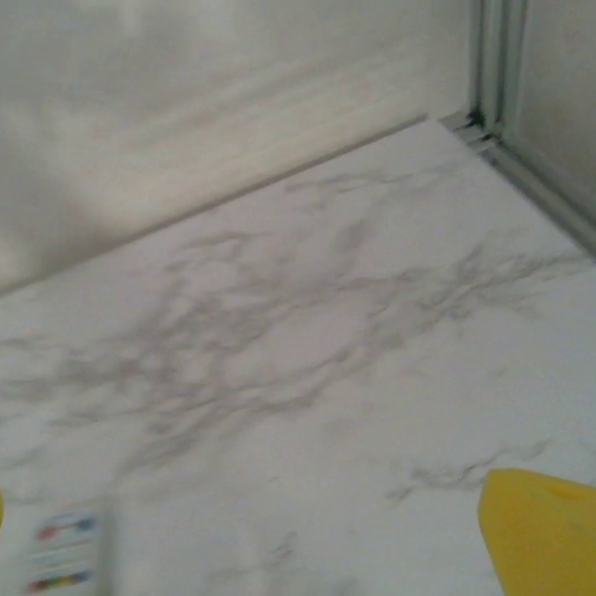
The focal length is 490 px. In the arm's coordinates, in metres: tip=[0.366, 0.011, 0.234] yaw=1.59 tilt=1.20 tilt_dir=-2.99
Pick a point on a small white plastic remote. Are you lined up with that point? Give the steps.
Small white plastic remote: at (72, 553)
Going straight down, the gripper lands: below the picture
Offset right in the picture ≈ -0.194 m
Offset up in the picture ≈ 0.060 m
Picture right, in the arm's axes = (cos(yaw), sin(yaw)) = (cos(1.59), sin(1.59)) = (-0.019, 1.000)
Picture up, in the arm's axes = (-sin(yaw), cos(yaw)) = (-1.000, -0.019)
Move = offset right · picture right + offset up · picture up = -0.194 · (-0.019, 1.000) + 0.060 · (-1.000, -0.019) = (-0.056, -0.195) m
New position = tip + move = (0.366, 0.011) + (-0.056, -0.195) = (0.310, -0.184) m
Distance to move = √((-0.056)² + (-0.195)²) = 0.203 m
Lined up (within 0.02 m)? 0.203 ≥ 0.02, so no
